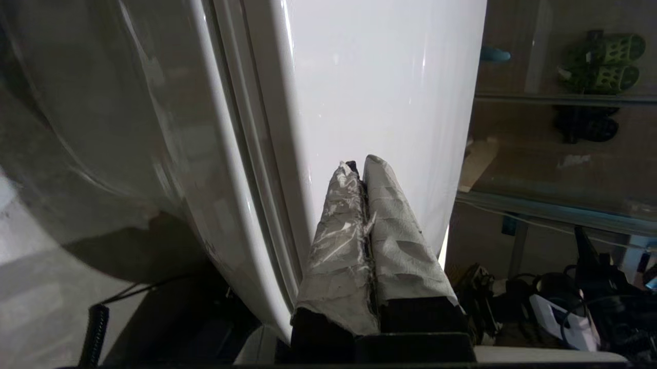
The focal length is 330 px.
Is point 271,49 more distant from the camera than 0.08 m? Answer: Yes.
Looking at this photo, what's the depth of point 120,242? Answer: Roughly 56.7 cm.
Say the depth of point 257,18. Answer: Roughly 16.7 cm.
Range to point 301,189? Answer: Roughly 21.4 cm.
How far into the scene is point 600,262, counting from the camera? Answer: Roughly 62.5 cm.
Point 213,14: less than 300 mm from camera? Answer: Yes.
